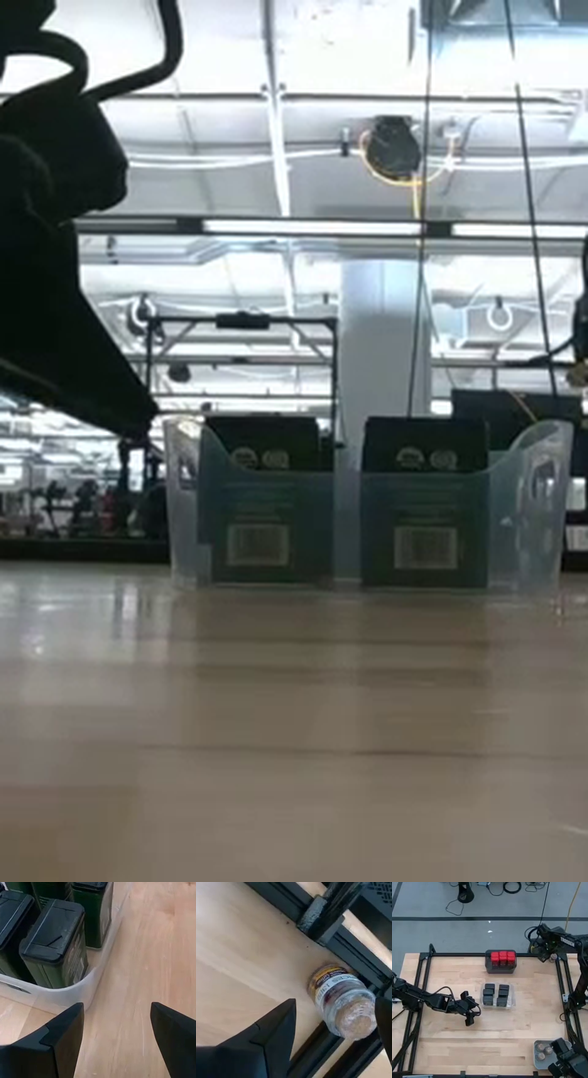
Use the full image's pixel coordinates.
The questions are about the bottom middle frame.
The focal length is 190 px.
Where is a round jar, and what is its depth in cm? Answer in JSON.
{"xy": [345, 1003], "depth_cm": 12.8}
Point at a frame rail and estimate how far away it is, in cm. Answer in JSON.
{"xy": [303, 902], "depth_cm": 12.3}
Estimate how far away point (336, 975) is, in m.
0.149
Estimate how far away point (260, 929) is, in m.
0.141
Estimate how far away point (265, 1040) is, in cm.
6.2
